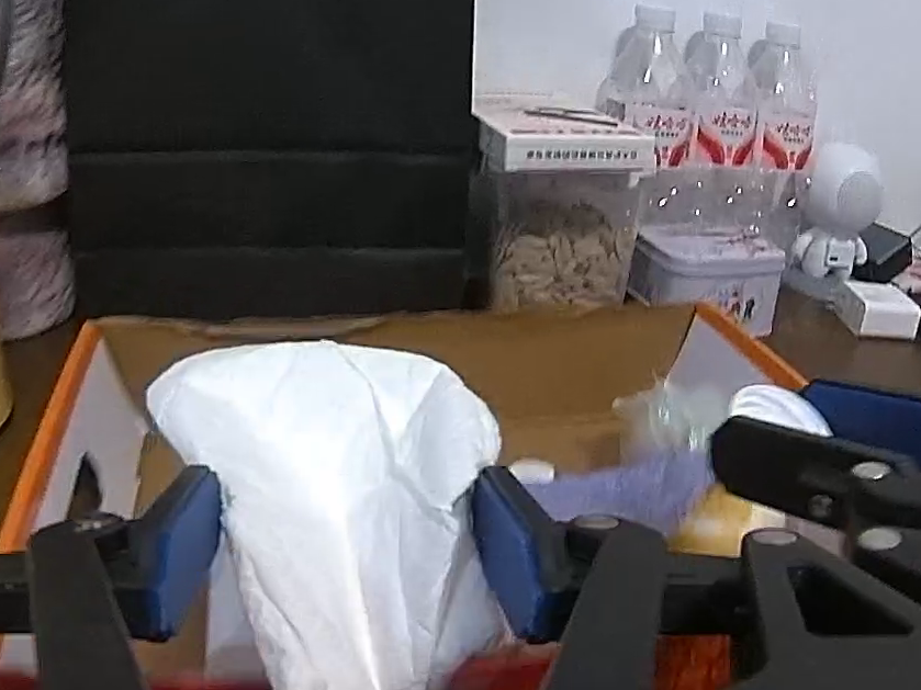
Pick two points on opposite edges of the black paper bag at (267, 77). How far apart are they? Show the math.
Real span ~ 25.7 cm
Edges: (62, 79), (471, 77)
Span in pixels = sqrt((471 - 62)**2 + (79 - 77)**2) = 409 px
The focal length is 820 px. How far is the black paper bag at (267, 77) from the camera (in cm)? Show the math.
Depth = focal length * real span / span in pixels = 820 * 25.7 / 409 = 51.5 cm
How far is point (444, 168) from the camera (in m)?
0.511
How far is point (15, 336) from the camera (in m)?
0.538
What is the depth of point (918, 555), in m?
0.098
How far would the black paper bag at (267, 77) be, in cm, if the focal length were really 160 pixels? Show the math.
Depth = focal length * real span / span in pixels = 160 * 25.7 / 409 = 10.1 cm
